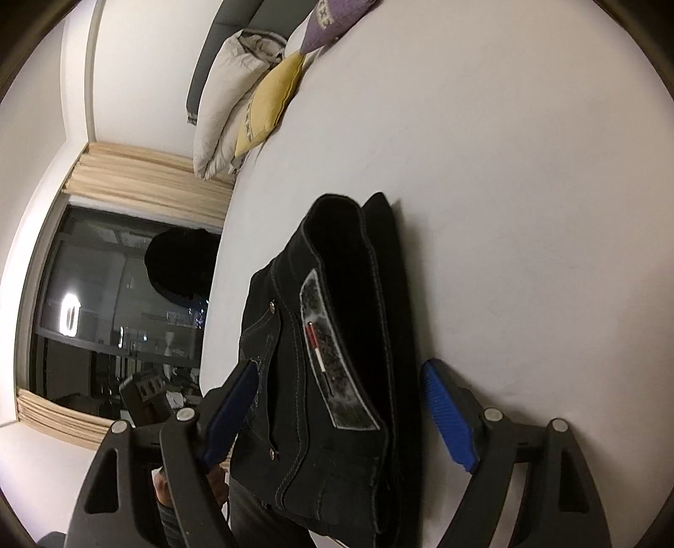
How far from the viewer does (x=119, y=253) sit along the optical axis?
1.86 m

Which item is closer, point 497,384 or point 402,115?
point 497,384

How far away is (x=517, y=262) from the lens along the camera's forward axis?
0.08m

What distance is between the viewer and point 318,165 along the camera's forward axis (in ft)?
0.96

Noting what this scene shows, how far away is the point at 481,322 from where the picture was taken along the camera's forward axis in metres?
0.09

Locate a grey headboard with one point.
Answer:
(210, 38)

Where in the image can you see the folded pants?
(337, 358)

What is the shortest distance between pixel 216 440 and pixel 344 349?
6.6 cm

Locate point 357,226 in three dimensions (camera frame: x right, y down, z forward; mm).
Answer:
(14, -36, 143)

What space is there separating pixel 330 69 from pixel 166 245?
188.9 centimetres

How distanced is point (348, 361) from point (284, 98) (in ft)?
2.98

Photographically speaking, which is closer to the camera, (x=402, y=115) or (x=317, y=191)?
(x=402, y=115)

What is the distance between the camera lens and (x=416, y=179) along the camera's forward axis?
0.470 feet

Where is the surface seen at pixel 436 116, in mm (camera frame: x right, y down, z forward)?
(69, -116, 133)

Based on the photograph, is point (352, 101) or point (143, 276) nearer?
point (352, 101)

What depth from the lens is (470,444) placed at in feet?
0.20

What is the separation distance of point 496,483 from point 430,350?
0.244 ft

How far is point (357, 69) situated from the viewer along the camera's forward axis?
0.27 meters

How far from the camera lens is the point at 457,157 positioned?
0.382 feet
